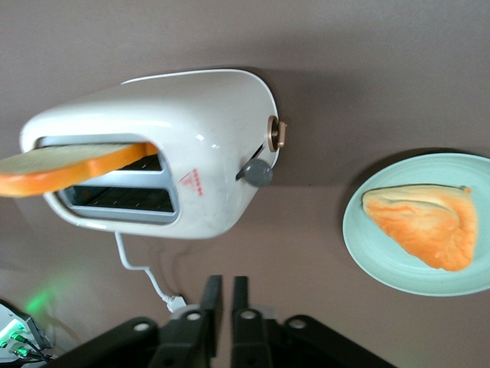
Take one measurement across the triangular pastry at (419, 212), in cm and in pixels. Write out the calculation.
Real size ≈ 8.5 cm
Opposite edges: (419, 185), (419, 258)
Size in pixels = 258 - 185 = 73 px
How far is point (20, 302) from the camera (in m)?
0.862
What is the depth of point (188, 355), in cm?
8.4
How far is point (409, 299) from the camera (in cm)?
42.0
